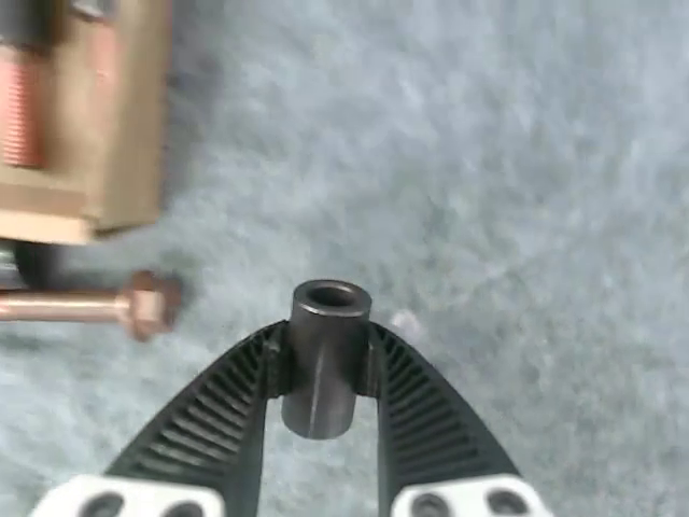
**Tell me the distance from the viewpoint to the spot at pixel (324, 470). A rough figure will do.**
152 millimeters

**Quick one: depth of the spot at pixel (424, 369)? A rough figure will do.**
108 millimeters

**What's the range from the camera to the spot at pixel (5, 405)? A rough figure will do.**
149 millimeters

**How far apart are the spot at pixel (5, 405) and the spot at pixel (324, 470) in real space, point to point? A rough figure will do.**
100 millimeters

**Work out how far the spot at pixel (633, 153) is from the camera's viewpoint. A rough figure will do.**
141 millimeters

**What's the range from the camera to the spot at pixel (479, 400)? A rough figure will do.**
151 millimeters

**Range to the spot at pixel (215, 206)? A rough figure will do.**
144 millimeters

